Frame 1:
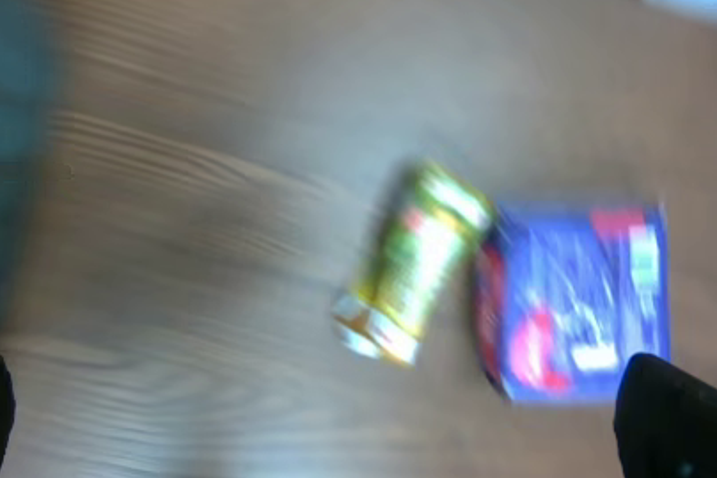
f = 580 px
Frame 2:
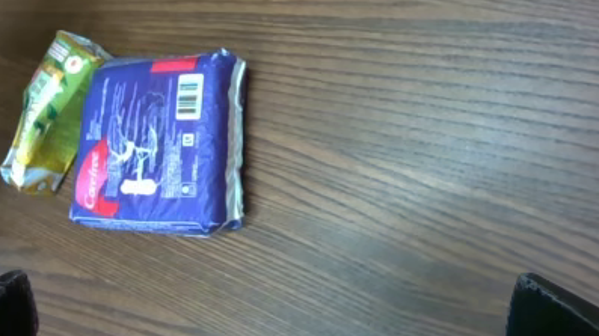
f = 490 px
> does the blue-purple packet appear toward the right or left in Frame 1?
Right.
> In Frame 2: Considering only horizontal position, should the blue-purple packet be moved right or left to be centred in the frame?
Right.
